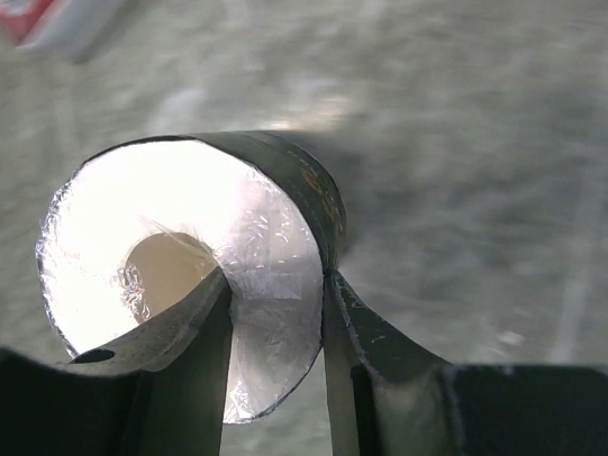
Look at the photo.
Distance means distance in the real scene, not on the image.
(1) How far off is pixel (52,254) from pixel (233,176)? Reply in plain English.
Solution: Roughly 6.9cm.
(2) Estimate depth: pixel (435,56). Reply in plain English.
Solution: 20.8cm.
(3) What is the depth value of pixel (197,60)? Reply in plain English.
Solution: About 23.5cm from the camera.
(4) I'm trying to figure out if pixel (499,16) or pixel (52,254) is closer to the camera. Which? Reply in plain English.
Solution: Pixel (52,254) is closer to the camera.
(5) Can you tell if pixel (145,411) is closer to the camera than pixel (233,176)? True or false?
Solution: True.
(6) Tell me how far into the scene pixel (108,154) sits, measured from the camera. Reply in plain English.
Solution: 13.6cm or so.
